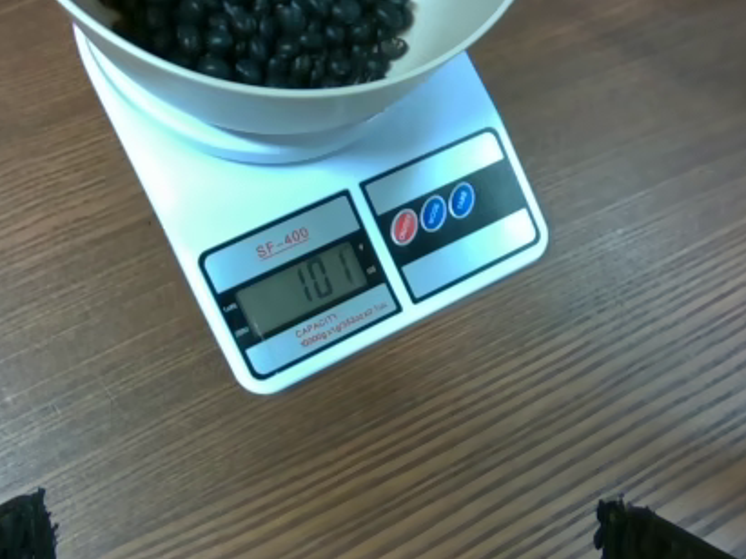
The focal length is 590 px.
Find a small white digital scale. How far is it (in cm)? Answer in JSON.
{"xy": [334, 244], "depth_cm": 24.2}
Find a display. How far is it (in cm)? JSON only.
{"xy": [323, 278], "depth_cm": 24.2}
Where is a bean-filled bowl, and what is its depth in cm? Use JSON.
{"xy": [274, 66], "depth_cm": 20.7}
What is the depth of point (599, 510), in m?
0.271
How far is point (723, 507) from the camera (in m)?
0.283
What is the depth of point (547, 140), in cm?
28.7
